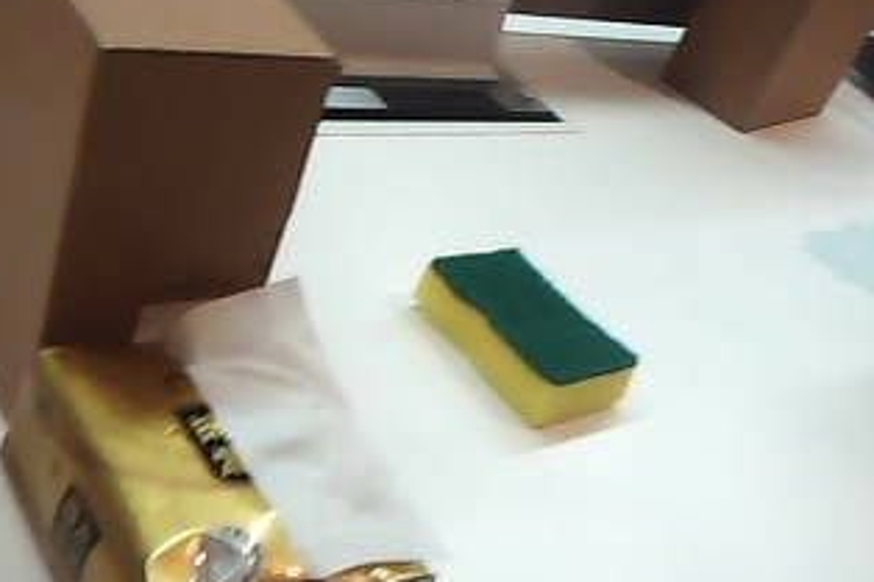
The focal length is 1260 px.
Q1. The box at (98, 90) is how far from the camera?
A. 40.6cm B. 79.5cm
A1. A

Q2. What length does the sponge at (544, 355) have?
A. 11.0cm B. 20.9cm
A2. A

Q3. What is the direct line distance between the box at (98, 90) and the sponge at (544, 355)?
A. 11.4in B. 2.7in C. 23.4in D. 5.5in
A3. A

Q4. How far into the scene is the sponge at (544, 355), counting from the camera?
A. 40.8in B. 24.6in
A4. B

